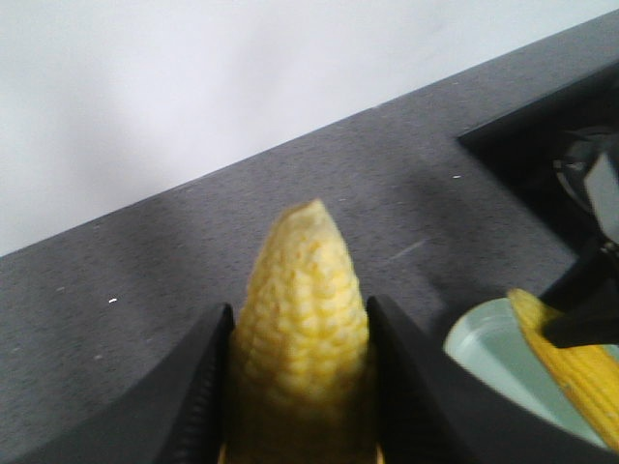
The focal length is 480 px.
Which is nearer in depth, the point at 252,439 or the point at 168,186?
Answer: The point at 252,439
Looking at this photo, what's the depth of the point at 518,54 (mm)? No need to be exact.
Answer: Around 758 mm
In this picture, how far from the camera is the point at 378,225 (mm)? No need to be exact.
Answer: Around 556 mm
Depth estimate for the point at 552,95, please. Give it in mm. No need to be exact.
Answer: Around 705 mm
From the camera, how far is the point at 364,22 (mm)? No need to be exact.
Answer: Around 536 mm
